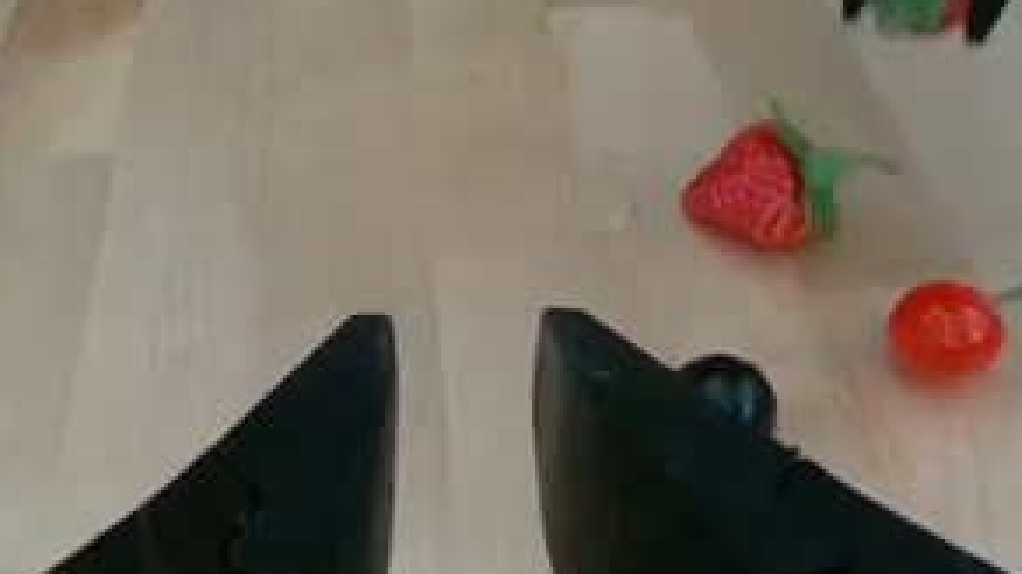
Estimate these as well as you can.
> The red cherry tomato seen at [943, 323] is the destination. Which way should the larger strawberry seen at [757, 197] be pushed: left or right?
right
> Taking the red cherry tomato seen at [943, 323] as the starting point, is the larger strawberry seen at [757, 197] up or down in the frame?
up
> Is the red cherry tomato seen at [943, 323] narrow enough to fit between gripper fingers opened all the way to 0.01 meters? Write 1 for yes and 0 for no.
0
